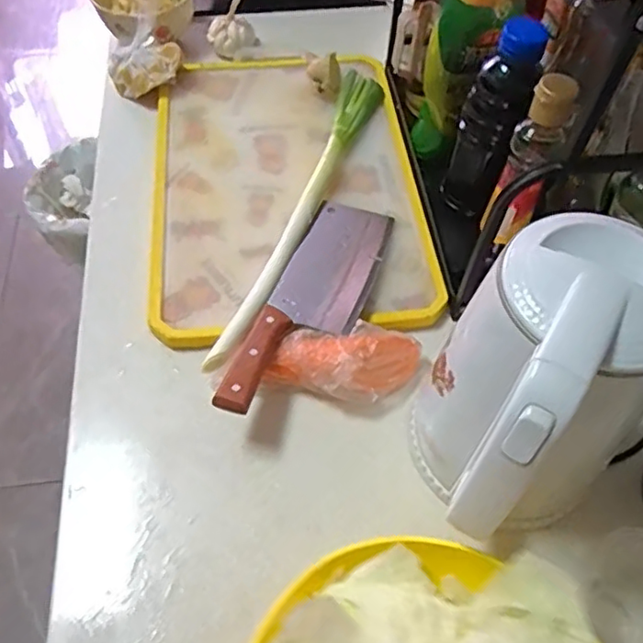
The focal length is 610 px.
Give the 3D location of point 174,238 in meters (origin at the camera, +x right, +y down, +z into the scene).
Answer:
(-0.159, -0.090, 0.659)

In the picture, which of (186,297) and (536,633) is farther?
(186,297)

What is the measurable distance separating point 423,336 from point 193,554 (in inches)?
11.47

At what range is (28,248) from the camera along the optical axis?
66.02 inches

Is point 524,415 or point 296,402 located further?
point 296,402

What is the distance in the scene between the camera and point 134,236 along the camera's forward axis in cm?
65.9

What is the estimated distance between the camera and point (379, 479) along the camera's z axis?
1.745 ft

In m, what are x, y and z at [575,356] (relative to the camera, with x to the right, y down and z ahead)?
(0.133, 0.019, 0.319)

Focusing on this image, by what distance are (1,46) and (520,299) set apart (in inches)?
99.67

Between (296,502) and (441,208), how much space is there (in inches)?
14.98

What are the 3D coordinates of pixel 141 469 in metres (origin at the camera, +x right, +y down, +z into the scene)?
(-0.158, 0.130, 0.533)

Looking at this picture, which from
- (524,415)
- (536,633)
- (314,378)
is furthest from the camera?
(314,378)

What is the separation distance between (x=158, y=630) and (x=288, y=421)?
0.640 feet

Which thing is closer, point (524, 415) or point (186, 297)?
point (524, 415)

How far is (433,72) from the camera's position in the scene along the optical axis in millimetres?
658

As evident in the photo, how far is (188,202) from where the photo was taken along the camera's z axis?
683mm

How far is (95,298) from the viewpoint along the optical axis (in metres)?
0.62

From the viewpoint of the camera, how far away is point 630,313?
0.34 m

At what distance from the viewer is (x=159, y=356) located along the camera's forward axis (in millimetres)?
596

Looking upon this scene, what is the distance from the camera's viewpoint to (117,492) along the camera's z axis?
1.710ft

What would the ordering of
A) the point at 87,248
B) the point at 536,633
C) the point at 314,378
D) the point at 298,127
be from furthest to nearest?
1. the point at 298,127
2. the point at 87,248
3. the point at 314,378
4. the point at 536,633

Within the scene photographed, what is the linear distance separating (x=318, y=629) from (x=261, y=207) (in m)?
0.45

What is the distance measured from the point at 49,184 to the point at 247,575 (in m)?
0.61
